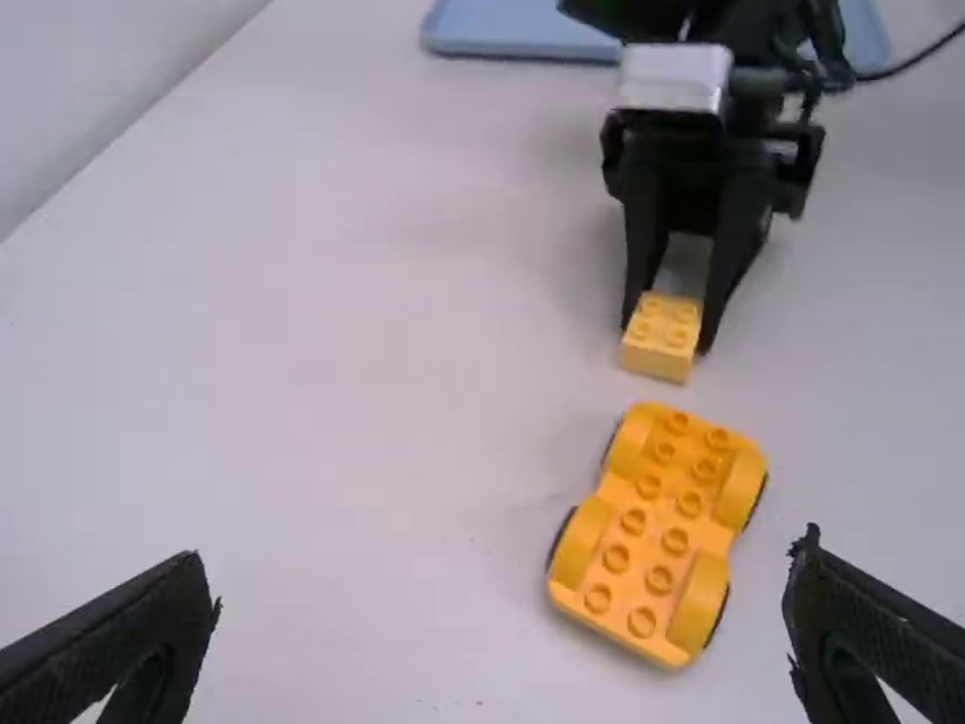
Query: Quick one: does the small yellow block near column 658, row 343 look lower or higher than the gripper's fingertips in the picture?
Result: higher
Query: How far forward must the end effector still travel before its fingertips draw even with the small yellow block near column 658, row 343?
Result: approximately 180 mm
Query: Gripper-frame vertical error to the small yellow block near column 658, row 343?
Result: down: 37 mm
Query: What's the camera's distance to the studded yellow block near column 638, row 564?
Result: approximately 206 mm
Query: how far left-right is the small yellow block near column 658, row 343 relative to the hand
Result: right: 75 mm
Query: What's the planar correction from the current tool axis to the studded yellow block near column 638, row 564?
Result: right: 50 mm, down: 81 mm
